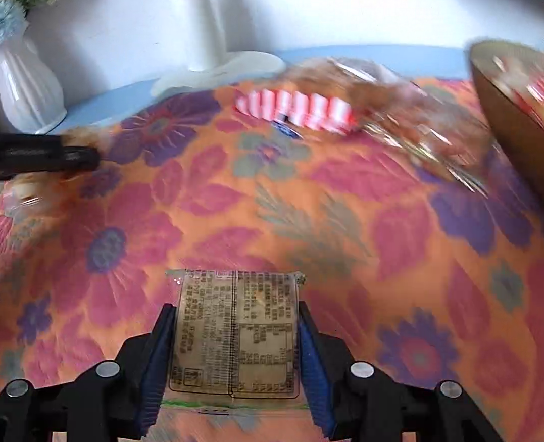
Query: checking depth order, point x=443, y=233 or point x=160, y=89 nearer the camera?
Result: point x=443, y=233
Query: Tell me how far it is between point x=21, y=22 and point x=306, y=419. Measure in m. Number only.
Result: 0.490
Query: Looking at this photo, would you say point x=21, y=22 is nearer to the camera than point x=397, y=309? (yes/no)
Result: no
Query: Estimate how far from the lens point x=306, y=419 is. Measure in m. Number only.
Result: 0.107
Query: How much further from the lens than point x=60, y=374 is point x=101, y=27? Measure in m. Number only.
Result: 0.222
